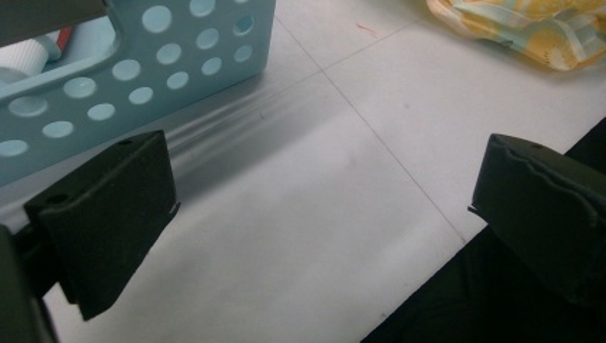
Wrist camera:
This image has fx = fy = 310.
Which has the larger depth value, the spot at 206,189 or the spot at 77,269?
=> Depth comparison of the spot at 206,189 and the spot at 77,269: the farther is the spot at 206,189.
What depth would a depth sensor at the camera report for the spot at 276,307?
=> From where the picture was taken, the spot at 276,307 is about 118 millimeters away.
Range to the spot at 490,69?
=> From the viewpoint of this photo, the spot at 490,69 is 181 millimeters away.
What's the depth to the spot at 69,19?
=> From the viewpoint of this photo, the spot at 69,19 is 67 millimeters away.
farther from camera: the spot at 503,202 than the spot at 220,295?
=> No
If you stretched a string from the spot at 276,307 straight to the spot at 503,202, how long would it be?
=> The 3D distance between the spot at 276,307 and the spot at 503,202 comes to 85 millimeters.
